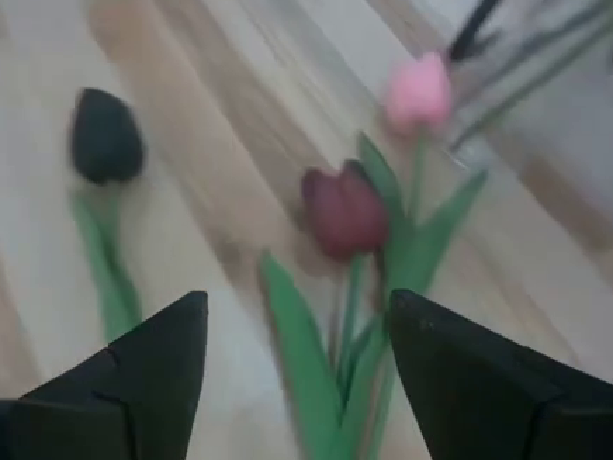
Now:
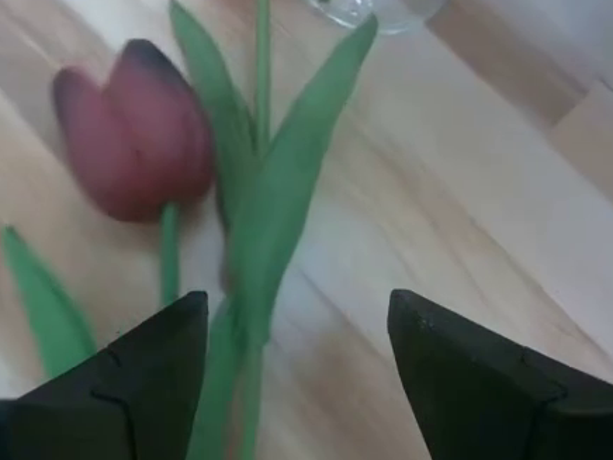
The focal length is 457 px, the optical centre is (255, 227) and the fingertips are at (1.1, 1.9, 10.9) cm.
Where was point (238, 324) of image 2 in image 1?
[382, 330]
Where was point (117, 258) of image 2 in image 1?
[316, 277]
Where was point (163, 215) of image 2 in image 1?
[353, 260]
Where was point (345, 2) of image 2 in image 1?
[465, 154]
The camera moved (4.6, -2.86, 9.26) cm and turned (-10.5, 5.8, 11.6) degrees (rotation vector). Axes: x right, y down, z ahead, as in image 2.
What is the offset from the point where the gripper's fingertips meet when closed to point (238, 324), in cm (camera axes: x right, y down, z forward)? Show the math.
Same point in image 1: (382, 330)
Lens distortion: small
With the camera's turn undone = (382, 330) rotated by (10.5, -5.8, -11.6) degrees = (341, 222)
Shift in x = 341 - 238 = 103 px
Pixels from centre = 341 - 255 = 86 px
Depth = (focal length × move right - pixels from centre × move ahead) / shift = (457 × 4.6 - 86 × 9.26) / 103 = (2102.2 - 796.36) / 103 = 1305.84 / 103 = 12.7 cm
Right of the camera = (x - centre x) × depth / focal length = (238 - 255) × 12.7 / 457 = -0.5 cm
Down from the camera = (y - centre y) × depth / focal length = (324 - 227) × 12.7 / 457 = 2.7 cm
From the fingertips = (right, down, depth) - fingertips = (-0.5, 2.7, 12.7) - (1.1, 1.9, 10.9) = (-1.6, 0.8, 1.8) cm
Between the fingers? maybe
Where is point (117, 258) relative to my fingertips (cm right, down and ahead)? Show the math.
Same point in image 1: (316, 277)
Lens distortion: small
With the camera's turn undone = (316, 277) rotated by (10.5, -5.8, -11.6) degrees = (270, 185)
Shift in x = 270 - 117 = 153 px
Pixels from centre = 270 - 255 = 15 px
Depth = (focal length × move right - pixels from centre × move ahead) / shift = (457 × 4.6 - 15 × 9.26) / 153 = (2102.2 - 138.9) / 153 = 1963.3 / 153 = 12.8 cm
Right of the camera = (x - centre x) × depth / focal length = (117 - 255) × 12.8 / 457 = -3.9 cm
Down from the camera = (y - centre y) × depth / focal length = (258 - 227) × 12.8 / 457 = 0.9 cm
From the fingertips = (right, down, depth) - fingertips = (-3.9, 0.9, 12.8) - (1.1, 1.9, 10.9) = (-5.0, -1.0, 1.9) cm
Between the fingers? no
